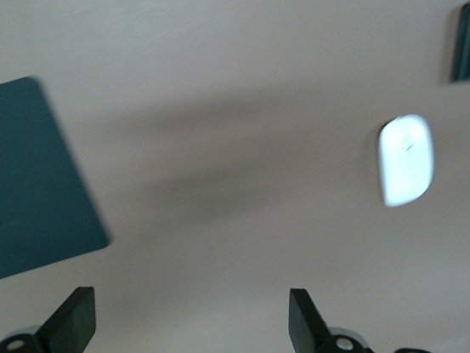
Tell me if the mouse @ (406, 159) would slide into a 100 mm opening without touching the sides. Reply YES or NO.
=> YES.
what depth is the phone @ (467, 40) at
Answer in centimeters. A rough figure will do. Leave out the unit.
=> 36
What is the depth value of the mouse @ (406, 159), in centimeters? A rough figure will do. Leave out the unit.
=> 40
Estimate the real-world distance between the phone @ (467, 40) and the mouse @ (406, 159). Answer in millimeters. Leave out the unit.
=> 142
